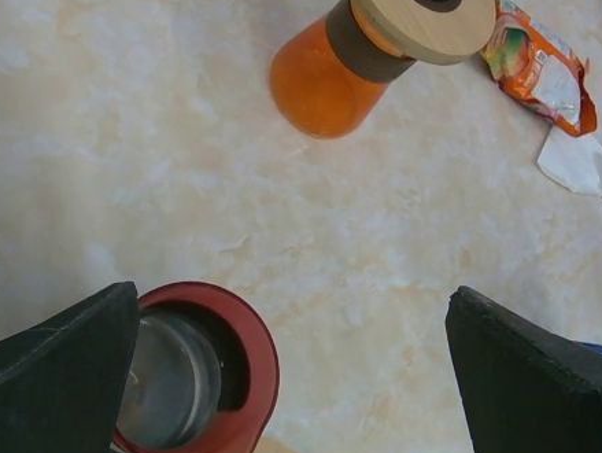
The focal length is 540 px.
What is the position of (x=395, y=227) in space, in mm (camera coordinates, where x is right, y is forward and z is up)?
(79, 450, -1)

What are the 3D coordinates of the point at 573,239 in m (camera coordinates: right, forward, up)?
(0.284, 0.562, -0.014)

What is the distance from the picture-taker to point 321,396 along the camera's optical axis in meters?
0.37

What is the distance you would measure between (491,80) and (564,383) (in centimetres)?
54.9

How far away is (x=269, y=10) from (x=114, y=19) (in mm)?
135

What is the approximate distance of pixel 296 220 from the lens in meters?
0.41

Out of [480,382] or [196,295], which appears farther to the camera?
[196,295]

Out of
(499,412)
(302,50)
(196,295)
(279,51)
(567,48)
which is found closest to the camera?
(499,412)

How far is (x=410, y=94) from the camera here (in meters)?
0.51

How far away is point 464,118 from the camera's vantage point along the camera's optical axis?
537mm

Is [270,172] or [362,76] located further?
[270,172]

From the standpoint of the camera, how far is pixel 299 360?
37.1cm

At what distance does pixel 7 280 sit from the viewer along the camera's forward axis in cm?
29.8

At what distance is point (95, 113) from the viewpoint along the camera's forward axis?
354 mm

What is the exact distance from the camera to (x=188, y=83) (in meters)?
0.40

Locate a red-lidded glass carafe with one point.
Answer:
(202, 375)

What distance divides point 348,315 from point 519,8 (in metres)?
0.43

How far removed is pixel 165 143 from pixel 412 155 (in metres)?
0.23
